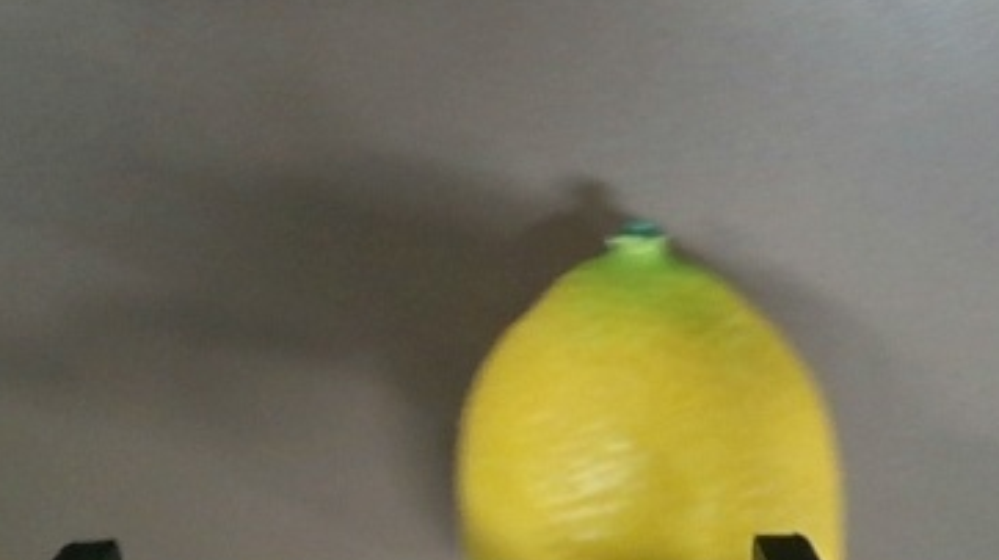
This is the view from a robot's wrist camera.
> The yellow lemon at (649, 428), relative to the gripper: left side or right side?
Right.
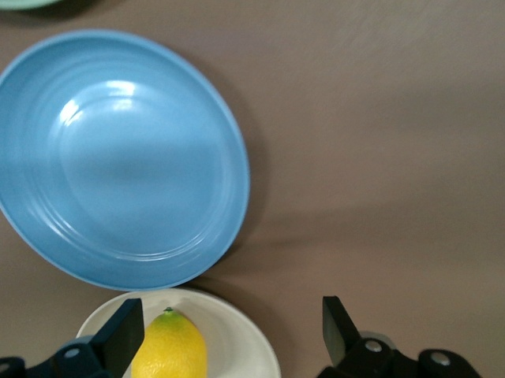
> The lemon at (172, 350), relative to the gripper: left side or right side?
Left.
